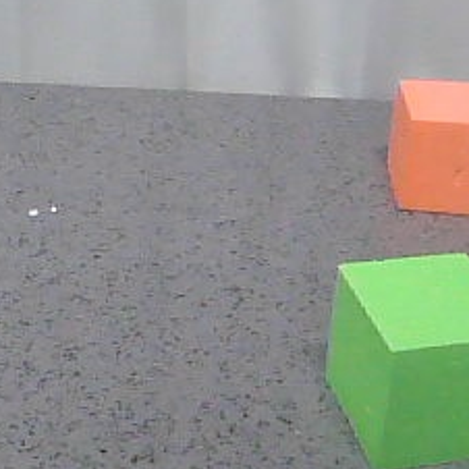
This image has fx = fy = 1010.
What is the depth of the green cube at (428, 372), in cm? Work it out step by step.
Real size ≈ 8.3 cm
Endpoints: (418, 258), (436, 461)
Apparent size = √((436 - 418)² + (461 - 258)²) = 204 px
Distance from the camera = focal length × real size / apparent size = 1010 × 8.3 / 204 = 41.1 cm
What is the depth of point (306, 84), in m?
0.748
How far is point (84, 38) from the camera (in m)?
0.742
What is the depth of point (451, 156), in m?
0.582
